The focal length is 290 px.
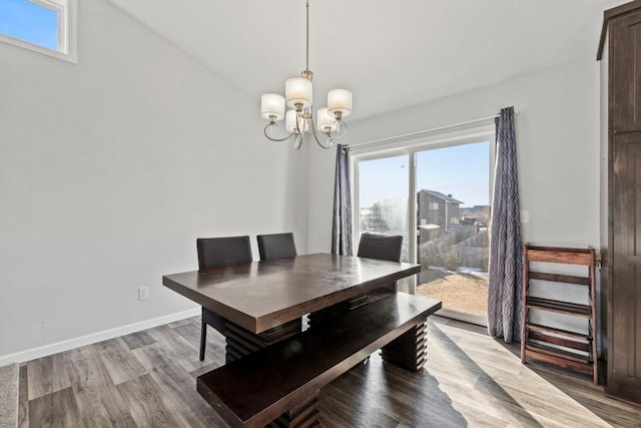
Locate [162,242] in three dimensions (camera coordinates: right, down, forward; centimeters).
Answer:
(-176, 31, 326)

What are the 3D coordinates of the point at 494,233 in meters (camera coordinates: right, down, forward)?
(1.70, 0.19, 2.86)

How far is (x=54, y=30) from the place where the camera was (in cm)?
270

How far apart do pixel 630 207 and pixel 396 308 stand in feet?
5.48

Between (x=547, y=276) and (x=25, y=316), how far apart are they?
446 centimetres

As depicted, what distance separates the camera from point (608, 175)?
78.6 inches

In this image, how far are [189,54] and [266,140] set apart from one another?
1394 mm

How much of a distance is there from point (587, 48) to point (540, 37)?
1.35 feet

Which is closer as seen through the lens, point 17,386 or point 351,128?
point 17,386

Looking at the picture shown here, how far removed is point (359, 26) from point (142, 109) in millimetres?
2353

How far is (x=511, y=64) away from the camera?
2.71 meters

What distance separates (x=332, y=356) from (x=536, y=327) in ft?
6.21

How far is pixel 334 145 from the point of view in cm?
444

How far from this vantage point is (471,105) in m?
3.12

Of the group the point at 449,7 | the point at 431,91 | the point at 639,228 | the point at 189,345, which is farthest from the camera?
the point at 431,91

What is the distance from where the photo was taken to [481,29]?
2412 millimetres

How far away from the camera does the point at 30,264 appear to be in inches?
98.0

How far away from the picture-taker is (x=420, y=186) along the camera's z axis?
3619 millimetres

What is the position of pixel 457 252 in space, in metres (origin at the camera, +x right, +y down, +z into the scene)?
(1.54, 0.43, 3.30)

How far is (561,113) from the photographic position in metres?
2.62

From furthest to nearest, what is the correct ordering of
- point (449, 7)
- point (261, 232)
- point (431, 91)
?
point (261, 232)
point (431, 91)
point (449, 7)

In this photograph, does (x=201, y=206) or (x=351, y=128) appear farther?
(x=351, y=128)

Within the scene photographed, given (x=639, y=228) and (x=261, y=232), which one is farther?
(x=261, y=232)
